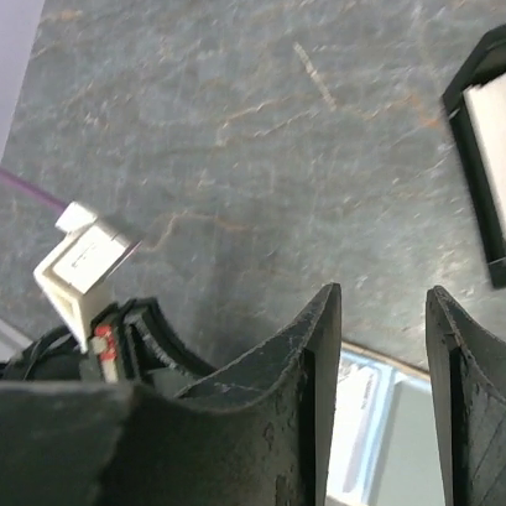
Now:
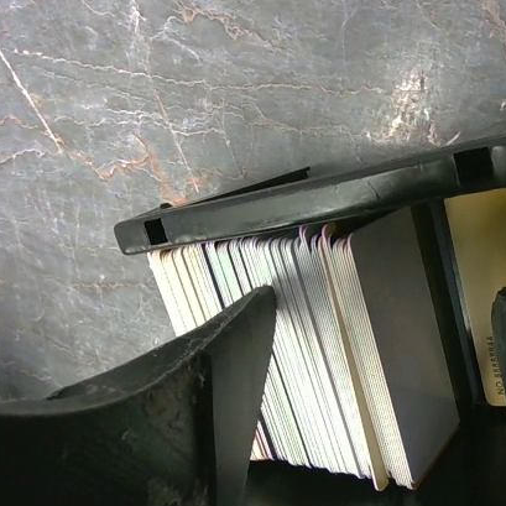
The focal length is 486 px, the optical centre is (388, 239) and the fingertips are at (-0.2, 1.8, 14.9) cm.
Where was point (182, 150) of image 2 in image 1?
[440, 86]
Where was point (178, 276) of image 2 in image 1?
[491, 98]
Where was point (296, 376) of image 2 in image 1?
out of view
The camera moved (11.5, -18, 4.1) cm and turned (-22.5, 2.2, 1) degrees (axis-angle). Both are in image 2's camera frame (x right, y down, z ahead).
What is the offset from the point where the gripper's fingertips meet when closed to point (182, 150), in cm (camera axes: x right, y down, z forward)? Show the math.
In image 1: (440, 86)
Lens distortion: small
Corrected for the turn = (440, 86) rotated by (22.5, -2.2, -1) degrees = (426, -168)
Shift in y = -168 - 150 = -318 px
Pixels from centre = -168 - 239 = -407 px
Depth = (focal length * move down - pixels from centre * move ahead) / shift = (486 * (-18) - (-407) * 4.1) / (-318) = (-8748 - (-1668.7)) / (-318) = -7079.3 / (-318) = 22.3 cm
Right of the camera = (x - centre x) * depth / focal length = (182 - 388) * 22.3 / 486 = -9.5 cm
Down from the camera = (y - centre y) * depth / focal length = (150 - 239) * 22.3 / 486 = -4.1 cm
Offset = (right, down, depth) - fingertips = (-9.5, -4.1, 22.3) - (-0.2, 1.8, 14.9) = (-9.3, -5.9, 7.4) cm
Between the fingers? no
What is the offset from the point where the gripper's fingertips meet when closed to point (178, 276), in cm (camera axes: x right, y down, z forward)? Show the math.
In image 1: (491, 98)
Lens distortion: small
Corrected for the turn = (491, 98) rotated by (22.5, -2.2, -1) degrees = (488, -150)
Shift in y = -150 - 276 = -426 px
Pixels from centre = -150 - 239 = -389 px
Depth = (focal length * move down - pixels from centre * move ahead) / shift = (486 * (-18) - (-389) * 4.1) / (-426) = (-8748 - (-1594.9)) / (-426) = -7153.1 / (-426) = 16.8 cm
Right of the camera = (x - centre x) * depth / focal length = (178 - 388) * 16.8 / 486 = -7.3 cm
Down from the camera = (y - centre y) * depth / focal length = (276 - 239) * 16.8 / 486 = 1.3 cm
Offset = (right, down, depth) - fingertips = (-7.3, 1.3, 16.8) - (-0.2, 1.8, 14.9) = (-7.1, -0.5, 1.9) cm
Between the fingers? no
